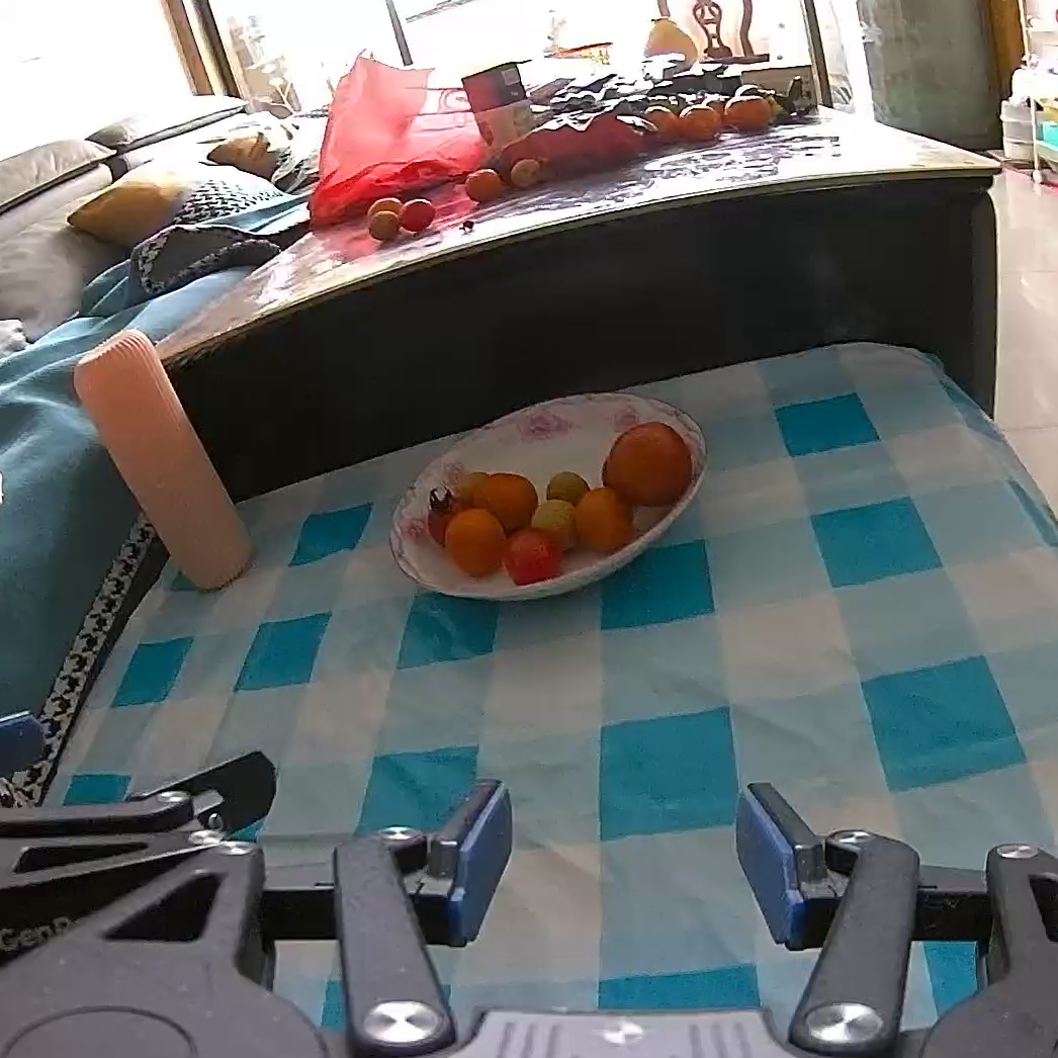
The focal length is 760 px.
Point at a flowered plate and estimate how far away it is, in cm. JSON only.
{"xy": [541, 440], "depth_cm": 47.5}
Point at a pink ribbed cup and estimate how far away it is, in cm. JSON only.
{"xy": [124, 389], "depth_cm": 37.5}
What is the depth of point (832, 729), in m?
0.292
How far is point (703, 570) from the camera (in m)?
0.378
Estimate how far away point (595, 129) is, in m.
0.544
